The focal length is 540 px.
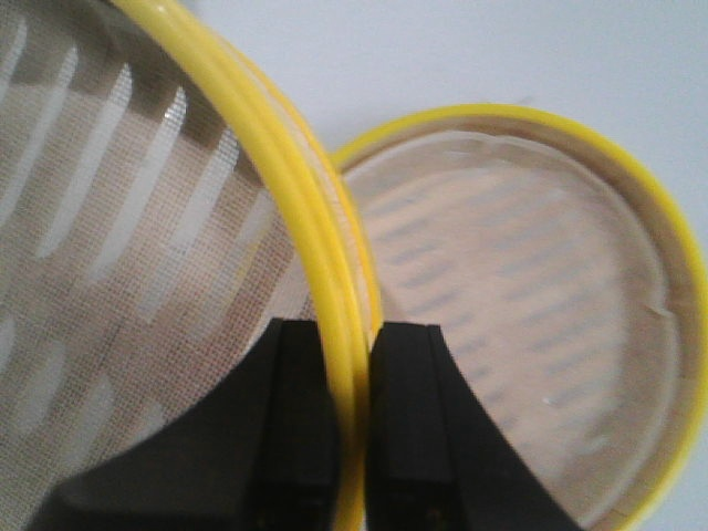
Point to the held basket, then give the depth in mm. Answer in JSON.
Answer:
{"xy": [144, 221], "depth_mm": 153}

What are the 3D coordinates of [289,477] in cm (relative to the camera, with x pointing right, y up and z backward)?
(-0.9, -3.1, -7.2)

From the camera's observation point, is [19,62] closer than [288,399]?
No

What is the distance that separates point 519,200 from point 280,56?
0.159 metres

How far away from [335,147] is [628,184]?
15.2 cm

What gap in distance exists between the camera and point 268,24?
31.9 cm

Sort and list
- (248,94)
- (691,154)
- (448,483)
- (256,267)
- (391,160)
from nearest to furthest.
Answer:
(448,483) < (248,94) < (256,267) < (391,160) < (691,154)

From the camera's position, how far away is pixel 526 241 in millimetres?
276

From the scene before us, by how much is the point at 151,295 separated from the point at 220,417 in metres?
0.083

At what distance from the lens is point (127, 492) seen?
0.207 ft

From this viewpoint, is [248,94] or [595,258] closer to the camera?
[248,94]

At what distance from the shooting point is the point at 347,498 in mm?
93

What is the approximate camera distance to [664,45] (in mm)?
336

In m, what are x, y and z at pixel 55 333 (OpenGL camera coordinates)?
(-0.084, -0.026, -0.154)

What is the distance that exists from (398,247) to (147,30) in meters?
0.190

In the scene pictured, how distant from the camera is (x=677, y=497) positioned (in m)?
0.293

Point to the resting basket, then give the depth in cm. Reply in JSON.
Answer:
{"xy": [521, 300], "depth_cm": 27.2}

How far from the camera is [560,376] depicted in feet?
0.876

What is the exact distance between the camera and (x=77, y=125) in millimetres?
153
